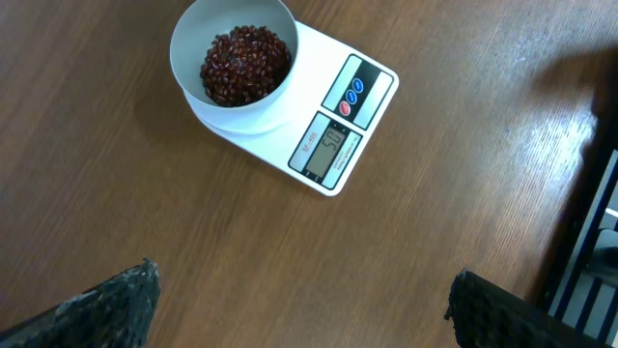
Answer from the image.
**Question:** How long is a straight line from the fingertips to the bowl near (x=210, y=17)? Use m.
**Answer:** 0.303

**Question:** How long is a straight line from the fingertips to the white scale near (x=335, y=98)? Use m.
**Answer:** 0.270

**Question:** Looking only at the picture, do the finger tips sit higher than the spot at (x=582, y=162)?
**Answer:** no

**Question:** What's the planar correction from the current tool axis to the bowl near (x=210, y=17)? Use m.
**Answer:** 0.098 to the left, then 0.076 up

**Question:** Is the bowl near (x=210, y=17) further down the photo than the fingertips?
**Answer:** no

